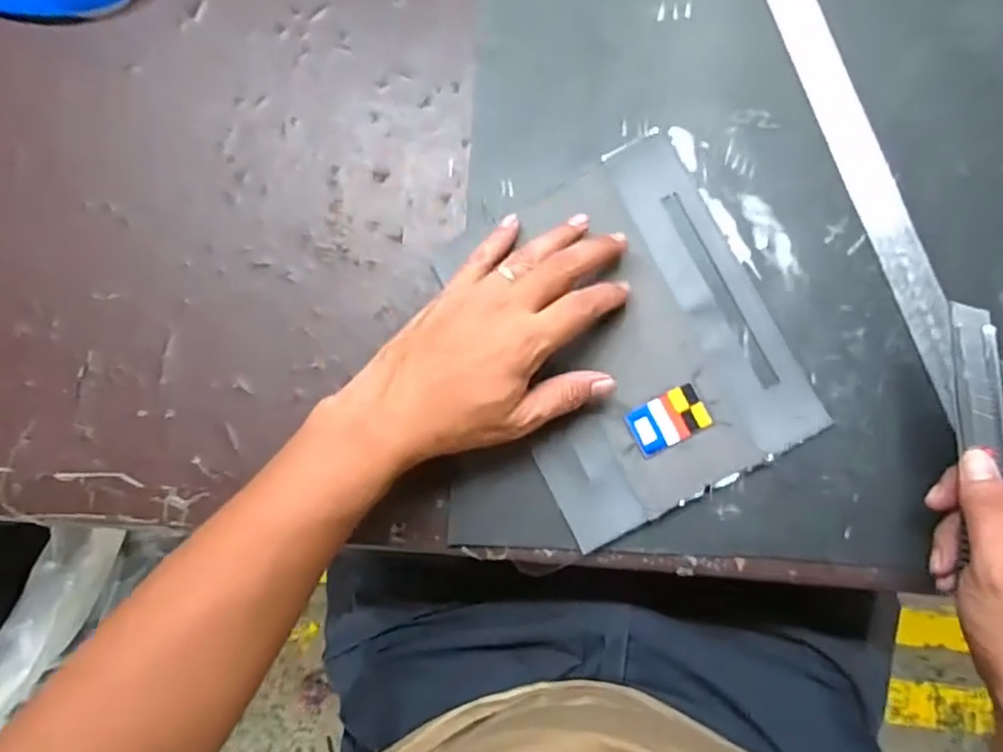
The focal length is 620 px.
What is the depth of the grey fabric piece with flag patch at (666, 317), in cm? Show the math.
Endpoints: (451, 538), (788, 345)
Actual span: about 24.9 cm
Span in pixels = sqrt((788 - 451)^2 + (538 - 345)^2) = 388 px
Depth = focal length * actual span / span in pixels = 620 * 24.9 / 388 = 39.8 cm
